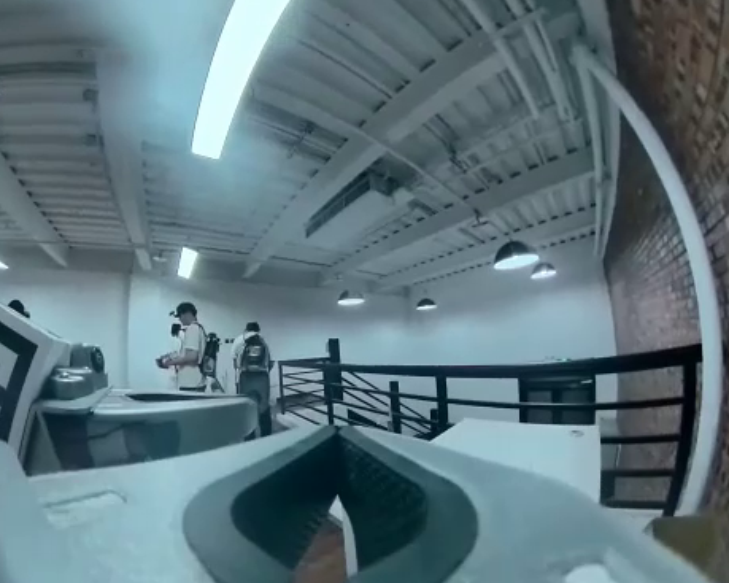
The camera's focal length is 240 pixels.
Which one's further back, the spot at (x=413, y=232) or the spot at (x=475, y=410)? spot at (x=475, y=410)
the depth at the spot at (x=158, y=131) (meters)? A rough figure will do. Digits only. 1.4
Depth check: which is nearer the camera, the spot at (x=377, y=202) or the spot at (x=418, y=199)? spot at (x=377, y=202)
